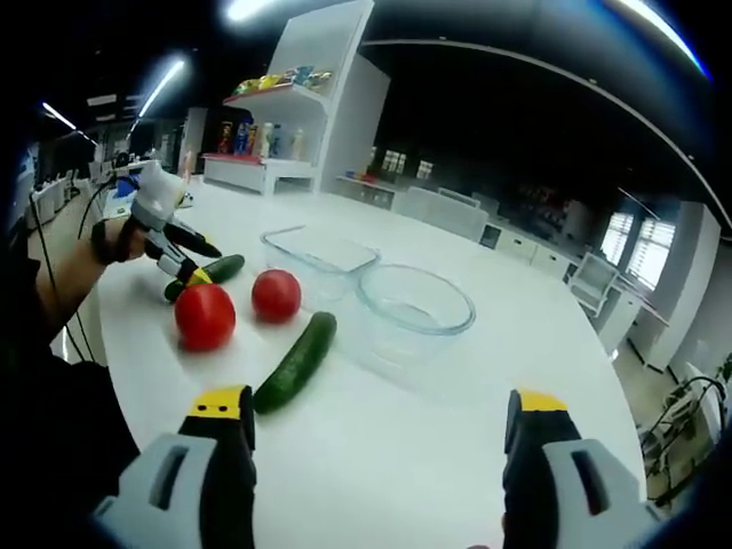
the spot at x=357, y=348 camera range (inches)	11.7
the spot at x=364, y=327 camera range (inches)	13.3
the spot at x=444, y=300 camera range (inches)	14.6
the spot at x=248, y=302 camera range (inches)	12.5
the spot at x=204, y=286 camera range (inches)	8.4
the spot at x=299, y=396 camera range (inches)	8.3
the spot at x=500, y=420 depth value (inches)	8.7
